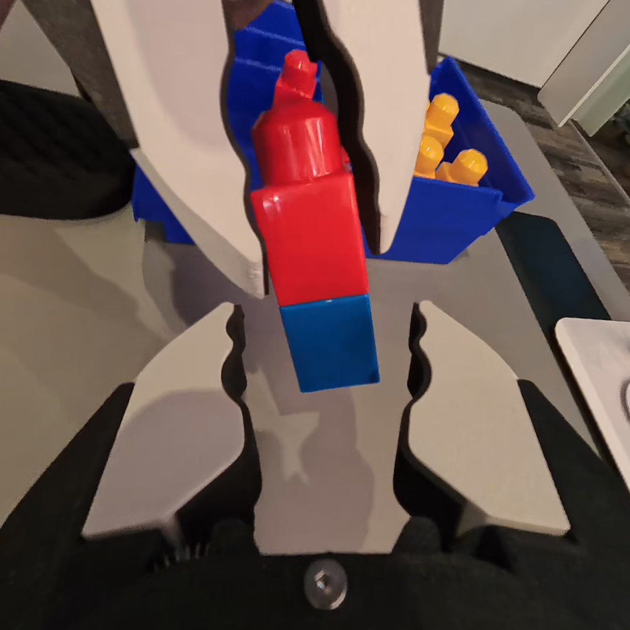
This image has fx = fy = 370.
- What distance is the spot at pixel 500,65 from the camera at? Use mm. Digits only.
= 2755
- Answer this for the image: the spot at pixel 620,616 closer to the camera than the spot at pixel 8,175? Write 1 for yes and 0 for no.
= 1
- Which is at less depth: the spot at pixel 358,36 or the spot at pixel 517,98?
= spot at pixel 358,36
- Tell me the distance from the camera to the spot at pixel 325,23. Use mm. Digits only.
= 93
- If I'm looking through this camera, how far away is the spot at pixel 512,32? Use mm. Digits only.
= 2578
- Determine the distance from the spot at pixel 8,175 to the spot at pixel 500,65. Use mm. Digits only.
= 3447
